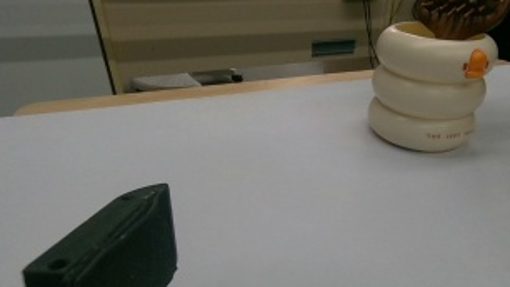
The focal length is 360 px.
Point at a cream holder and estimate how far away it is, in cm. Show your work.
Pixel: (432, 70)
Opposite edges: (374, 78), (484, 98)
Span in pixels = sqrt((484 - 374)**2 + (98 - 78)**2) = 112 px
Real span ~ 9.6 cm
Distance from the camera = focal length * real span / span in pixels = 360 * 9.6 / 112 = 30.9 cm
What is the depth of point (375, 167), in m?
0.31
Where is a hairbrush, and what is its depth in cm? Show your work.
Pixel: (464, 2)
Opposite edges: (414, 7), (509, 7)
Span in pixels = 509 - 414 = 95 px
Real span ~ 7.9 cm
Distance from the camera = focal length * real span / span in pixels = 360 * 7.9 / 95 = 29.9 cm
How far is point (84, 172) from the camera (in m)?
0.28
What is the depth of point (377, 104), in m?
0.34
